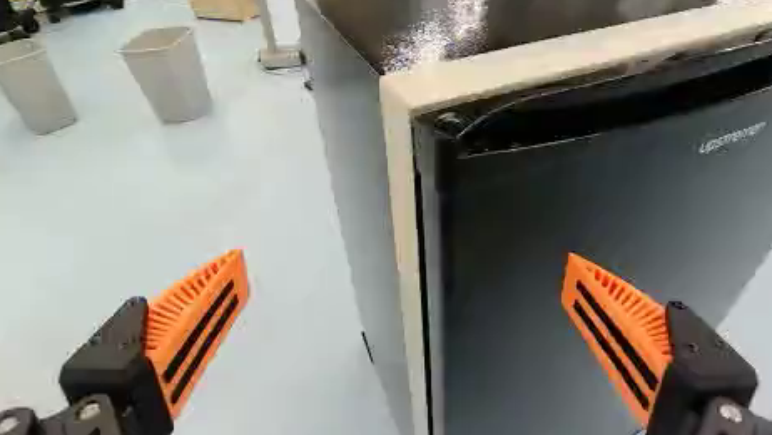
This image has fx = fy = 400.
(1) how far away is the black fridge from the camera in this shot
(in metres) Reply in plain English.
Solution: The distance from the camera to the black fridge comes out to 0.247 m.
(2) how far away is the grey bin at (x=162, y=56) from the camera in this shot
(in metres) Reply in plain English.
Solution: The distance from the camera to the grey bin at (x=162, y=56) comes out to 1.696 m.
